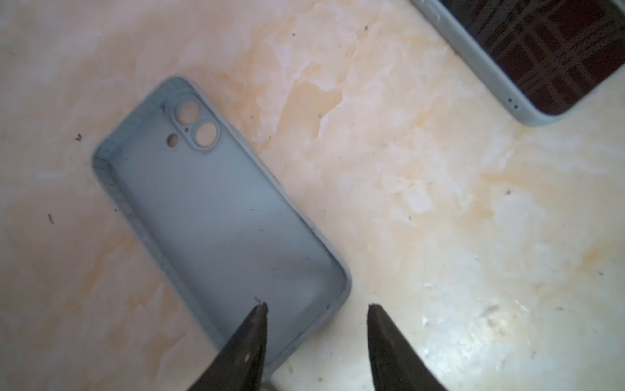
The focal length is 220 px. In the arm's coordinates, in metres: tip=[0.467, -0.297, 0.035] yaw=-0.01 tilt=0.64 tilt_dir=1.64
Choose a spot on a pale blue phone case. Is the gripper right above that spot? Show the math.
Pale blue phone case: pixel (220, 209)
Spot straight below the gripper: (318, 303)
Gap right in the picture: about -0.055 m
Gap up in the picture: about 0.047 m
Picture right, in the arm's axes = (cos(yaw), sin(yaw)) = (cos(-0.01), sin(-0.01)) = (1.000, -0.010)
Picture up, in the arm's axes = (-sin(yaw), cos(yaw)) = (0.010, 1.000)
Move = gap right * picture right + gap up * picture up = -0.055 * (1.000, -0.010) + 0.047 * (0.010, 1.000) = (-0.055, 0.048) m
New position = tip + move = (0.467, -0.297) + (-0.055, 0.048) = (0.412, -0.249) m
Length of the move = sqrt((-0.055)^2 + 0.048^2) = 0.073 m
Lined up (within 0.02 m)? 0.073 >= 0.02, so no
